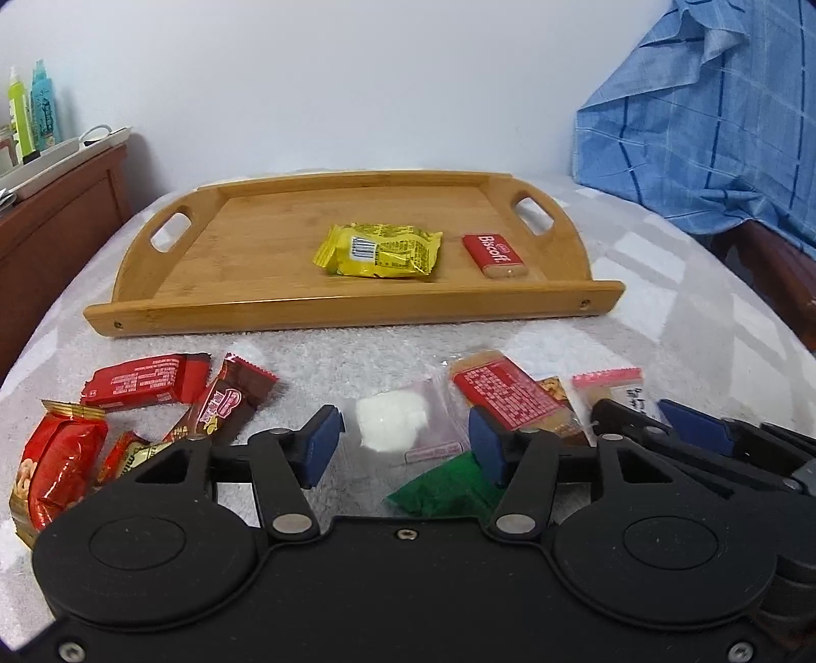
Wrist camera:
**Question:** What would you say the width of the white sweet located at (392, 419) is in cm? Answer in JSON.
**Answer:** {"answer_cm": 3.5}

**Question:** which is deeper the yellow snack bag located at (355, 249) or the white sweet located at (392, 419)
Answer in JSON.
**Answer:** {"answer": "yellow snack bag"}

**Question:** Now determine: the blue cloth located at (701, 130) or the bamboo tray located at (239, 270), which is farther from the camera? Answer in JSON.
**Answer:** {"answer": "blue cloth"}

